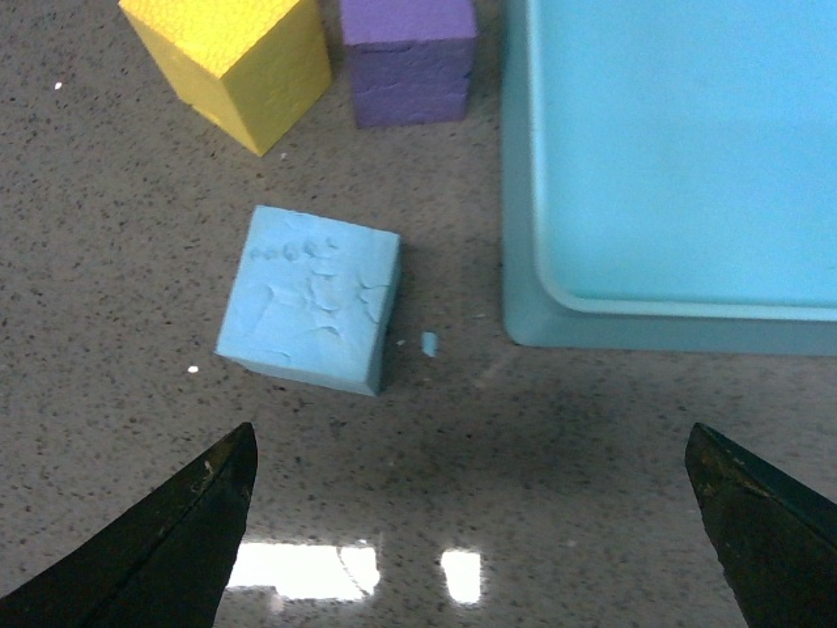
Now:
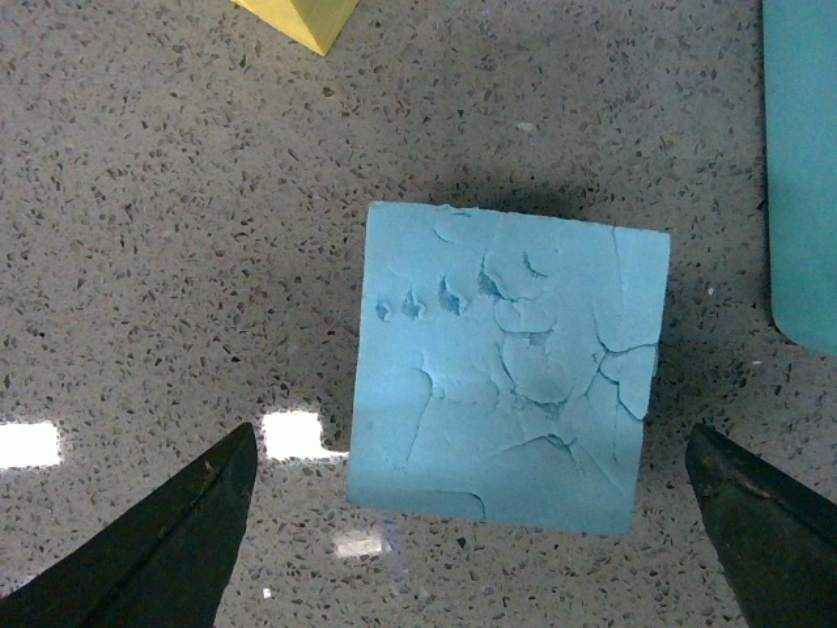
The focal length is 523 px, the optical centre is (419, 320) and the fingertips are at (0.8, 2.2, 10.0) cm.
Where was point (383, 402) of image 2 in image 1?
[245, 300]
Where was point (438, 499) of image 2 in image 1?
[266, 355]
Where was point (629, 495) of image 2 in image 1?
[366, 360]
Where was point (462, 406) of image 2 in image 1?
[286, 306]
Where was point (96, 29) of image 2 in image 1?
[129, 126]
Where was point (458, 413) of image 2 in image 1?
[283, 310]
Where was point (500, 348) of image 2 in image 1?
[309, 280]
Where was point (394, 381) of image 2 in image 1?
[253, 290]
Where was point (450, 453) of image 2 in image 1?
[276, 330]
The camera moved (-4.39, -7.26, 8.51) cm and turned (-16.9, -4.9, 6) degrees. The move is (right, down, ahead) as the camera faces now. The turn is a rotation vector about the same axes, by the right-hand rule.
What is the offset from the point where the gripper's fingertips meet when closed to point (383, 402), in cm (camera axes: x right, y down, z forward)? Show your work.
In image 1: (245, 300)
Lens distortion: small
Corrected for the turn = (245, 300) rotated by (16.9, 4.9, -6) degrees = (277, 159)
Disparity in y = 159 - 402 = -243 px
Pixels from centre = 159 - 320 = -161 px
Depth = (focal length * move down - pixels from centre * move ahead) / disparity = (523 * (-7.26) - (-161) * 8.51) / (-243) = (-3796.98 - (-1370.11)) / (-243) = -2426.87 / (-243) = 10.0 cm
Right of the camera = (x - centre x) * depth / focal length = (383 - 419) * 10.0 / 523 = -0.7 cm
Down from the camera = (y - centre y) * depth / focal length = (402 - 320) * 10.0 / 523 = 1.6 cm
From the fingertips = (right, down, depth) - fingertips = (-0.7, 1.6, 10.0) - (0.8, 2.2, 10.0) = (-1.5, -0.6, 0.0) cm
Between the fingers? yes
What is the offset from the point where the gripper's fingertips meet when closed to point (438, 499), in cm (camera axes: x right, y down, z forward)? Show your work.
In image 1: (266, 355)
Lens distortion: small
Corrected for the turn = (266, 355) rotated by (16.9, 4.9, -6) degrees = (308, 213)
Disparity in y = 213 - 499 = -286 px
Pixels from centre = 213 - 320 = -107 px
Depth = (focal length * move down - pixels from centre * move ahead) / disparity = (523 * (-7.26) - (-107) * 8.51) / (-286) = (-3796.98 - (-910.57)) / (-286) = -2886.41 / (-286) = 10.1 cm
Right of the camera = (x - centre x) * depth / focal length = (438 - 419) * 10.1 / 523 = 0.4 cm
Down from the camera = (y - centre y) * depth / focal length = (499 - 320) * 10.1 / 523 = 3.5 cm
From the fingertips = (right, down, depth) - fingertips = (0.4, 3.5, 10.1) - (0.8, 2.2, 10.0) = (-0.4, 1.3, 0.1) cm
Between the fingers? maybe
